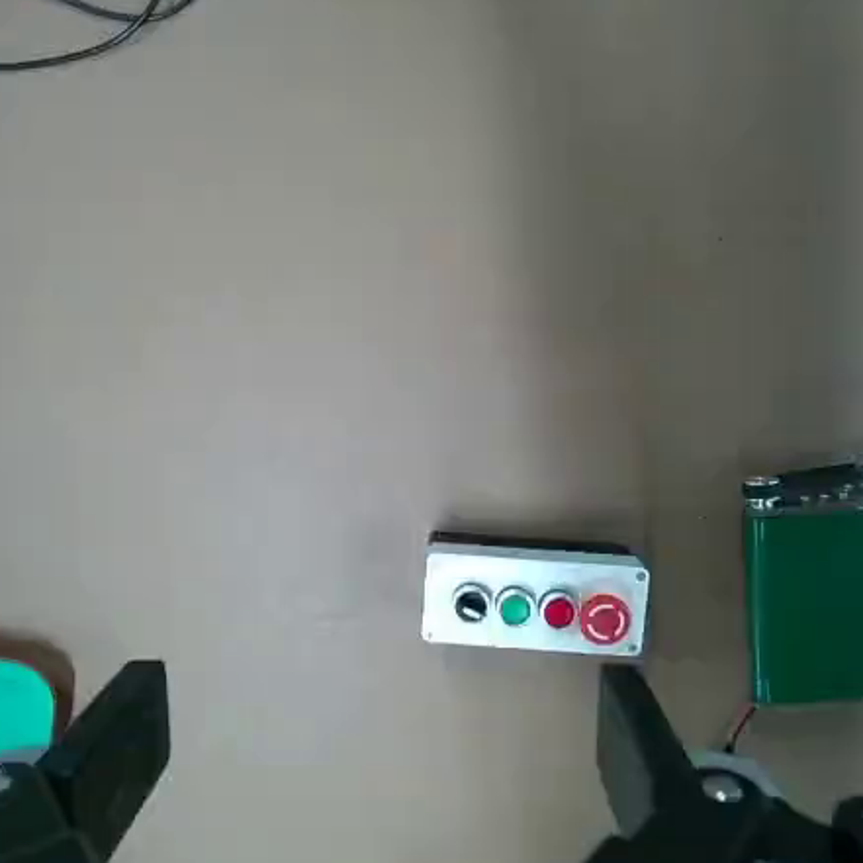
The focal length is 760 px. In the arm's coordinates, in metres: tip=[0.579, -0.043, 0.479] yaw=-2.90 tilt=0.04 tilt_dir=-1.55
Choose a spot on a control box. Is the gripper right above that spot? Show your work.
Control box: pixel (537, 615)
Going straight down, the gripper lands at: (423, 441)
Offset right in the picture ≈ 0.086 m
Offset up in the picture ≈ -0.126 m
Picture right, in the arm's axes = (cos(yaw), sin(yaw)) = (cos(-2.90), sin(-2.90)) = (-0.971, -0.239)
Picture up, in the arm's axes = (-sin(yaw), cos(yaw)) = (0.239, -0.971)
Move = offset right × picture right + offset up × picture up = 0.086 × (-0.971, -0.239) + (-0.126) × (0.239, -0.971) = (-0.114, 0.102) m
New position = tip + move = (0.579, -0.043) + (-0.114, 0.102) = (0.465, 0.059) m
Length of the move = √((-0.114)² + 0.102²) = 0.153 m
Lined up (within 0.02 m)? 0.153 ≥ 0.02, so no
